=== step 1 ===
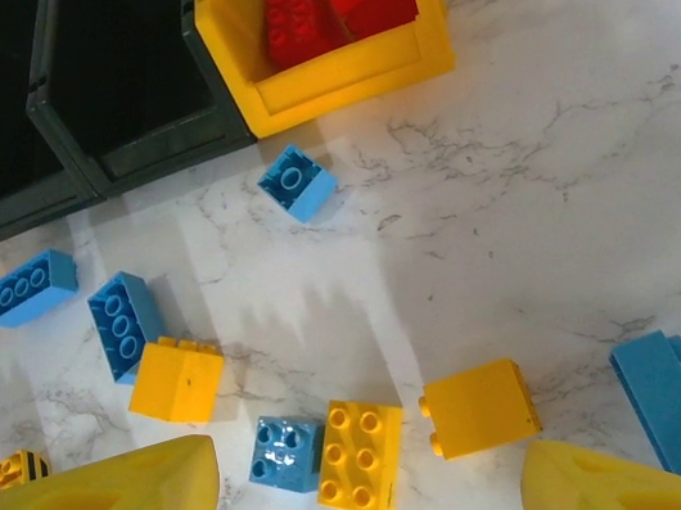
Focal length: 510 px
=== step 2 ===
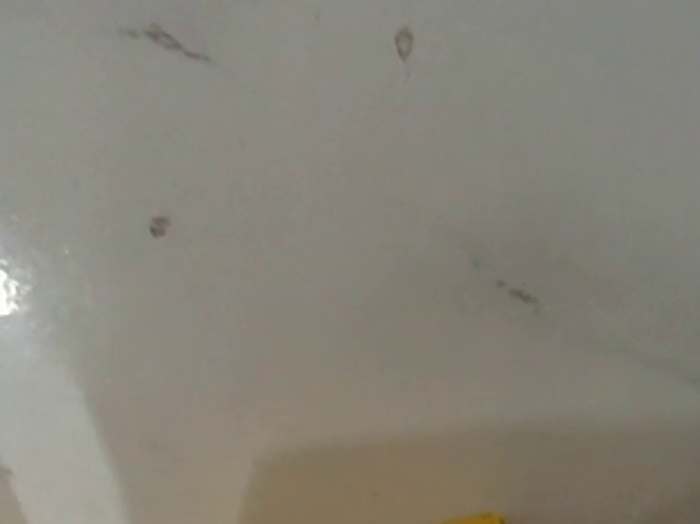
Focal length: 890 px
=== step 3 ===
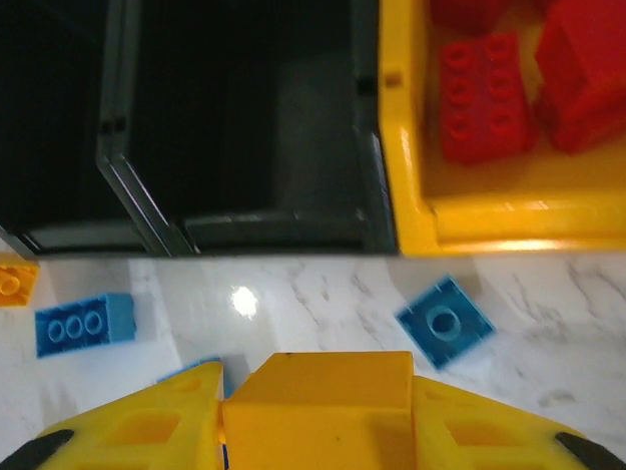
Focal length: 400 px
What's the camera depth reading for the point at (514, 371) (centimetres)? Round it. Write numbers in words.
Eighteen centimetres
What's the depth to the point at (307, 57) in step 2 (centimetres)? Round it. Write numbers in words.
Ten centimetres
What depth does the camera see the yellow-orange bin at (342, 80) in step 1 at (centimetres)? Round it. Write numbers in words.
Twenty-seven centimetres
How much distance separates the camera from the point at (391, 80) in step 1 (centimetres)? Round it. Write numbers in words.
Twenty-seven centimetres
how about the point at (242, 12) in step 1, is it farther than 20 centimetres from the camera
Yep
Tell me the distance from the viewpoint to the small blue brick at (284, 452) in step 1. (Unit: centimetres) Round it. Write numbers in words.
Twenty-four centimetres
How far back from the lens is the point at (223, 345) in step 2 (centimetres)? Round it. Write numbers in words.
Eleven centimetres
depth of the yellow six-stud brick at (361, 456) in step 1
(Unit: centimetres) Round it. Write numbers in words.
Twenty-three centimetres
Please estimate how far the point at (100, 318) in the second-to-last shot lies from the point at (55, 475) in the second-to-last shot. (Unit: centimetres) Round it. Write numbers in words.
Two centimetres
